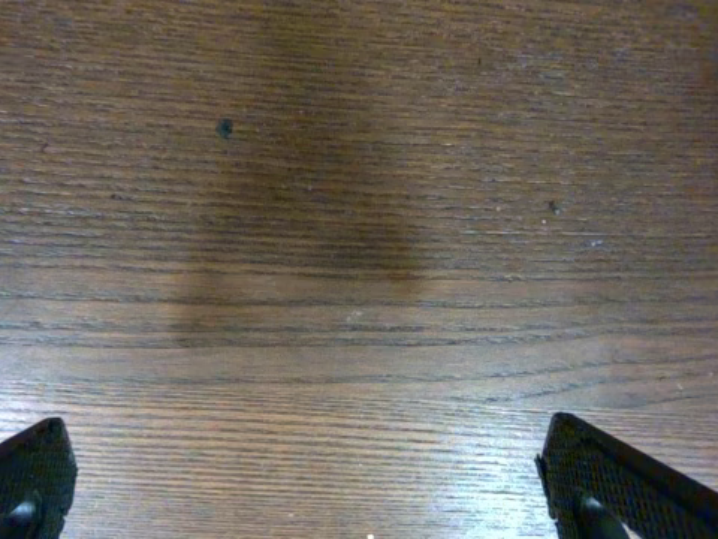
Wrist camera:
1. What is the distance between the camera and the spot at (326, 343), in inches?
approx. 4.9 inches
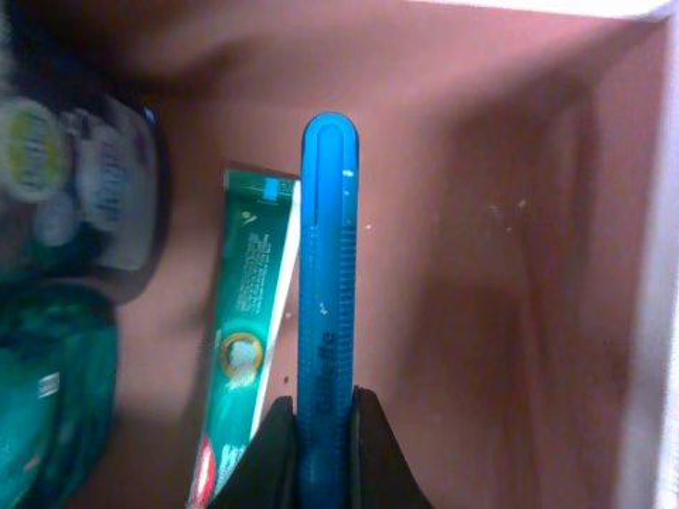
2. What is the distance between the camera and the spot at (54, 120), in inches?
approx. 4.4 inches
